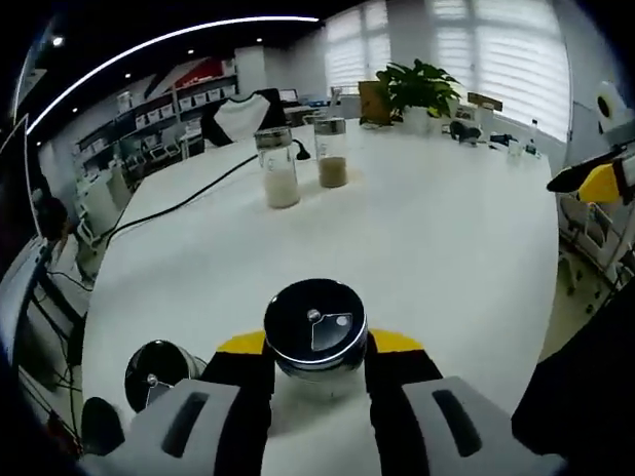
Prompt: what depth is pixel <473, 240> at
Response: 23.2 centimeters

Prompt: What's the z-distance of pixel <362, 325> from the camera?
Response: 8.0 centimeters

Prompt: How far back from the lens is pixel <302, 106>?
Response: 288.9 centimeters

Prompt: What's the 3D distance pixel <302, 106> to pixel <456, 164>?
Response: 309.8 centimeters

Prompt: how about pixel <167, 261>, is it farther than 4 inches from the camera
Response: yes

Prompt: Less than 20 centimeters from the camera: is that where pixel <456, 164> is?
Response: no

